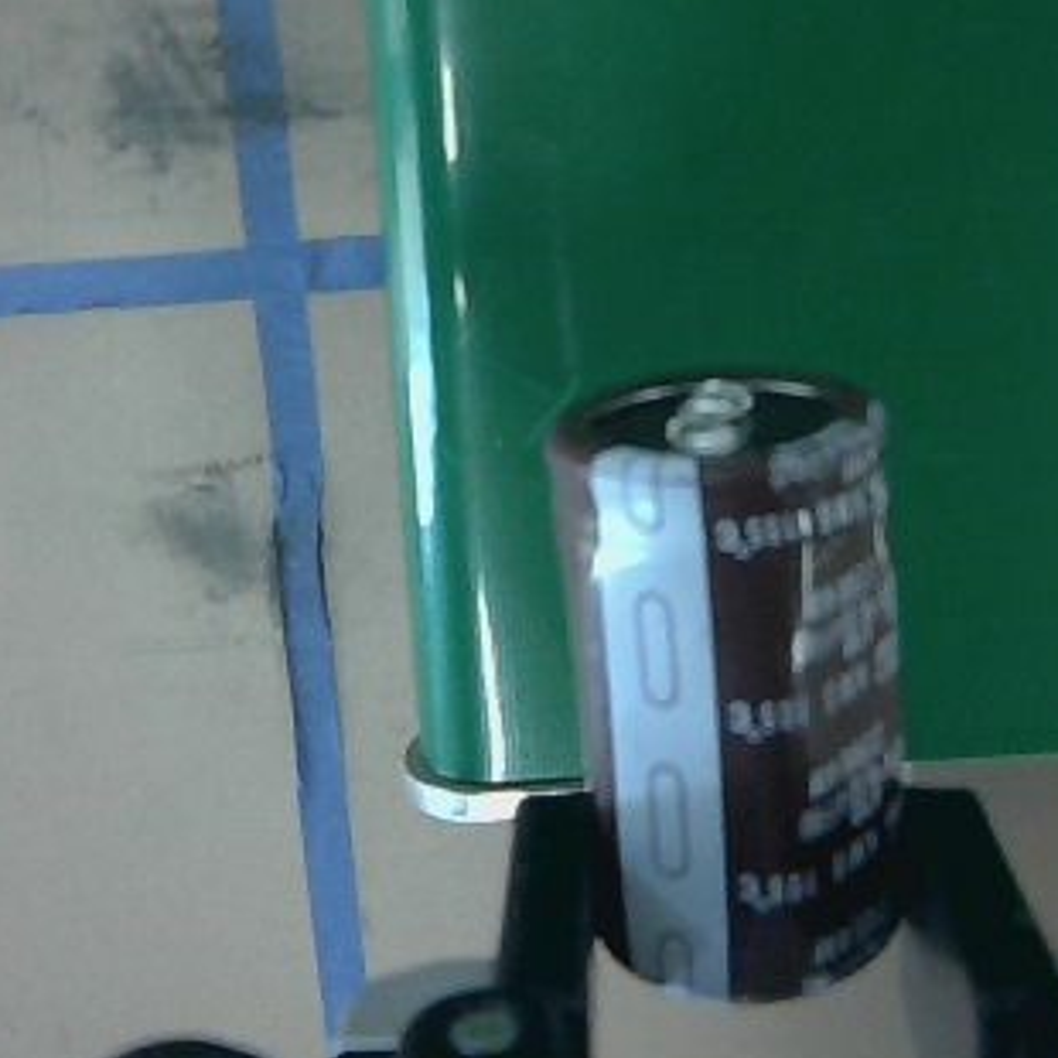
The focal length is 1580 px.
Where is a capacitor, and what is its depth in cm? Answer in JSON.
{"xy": [721, 496], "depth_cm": 13.4}
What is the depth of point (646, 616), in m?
0.139
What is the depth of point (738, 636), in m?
0.137
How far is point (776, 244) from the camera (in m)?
0.239
